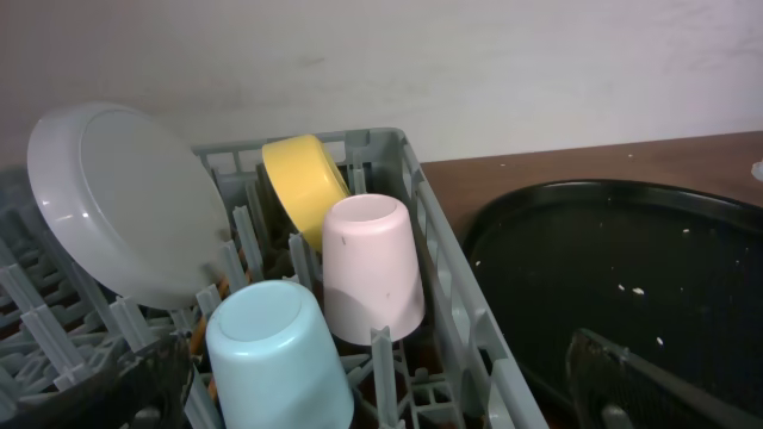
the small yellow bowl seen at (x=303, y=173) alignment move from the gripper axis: 2.6 inches left and 1.5 inches down.
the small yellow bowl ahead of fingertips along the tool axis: 9.2 inches.
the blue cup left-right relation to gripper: Left.
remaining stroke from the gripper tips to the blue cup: 2.3 inches.
